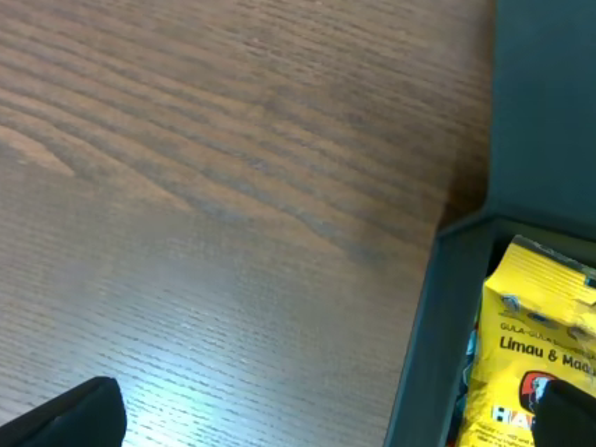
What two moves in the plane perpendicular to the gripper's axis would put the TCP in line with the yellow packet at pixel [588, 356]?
10.8 cm to the right; 5.1 cm down

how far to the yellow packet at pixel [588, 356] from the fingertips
~14.2 cm

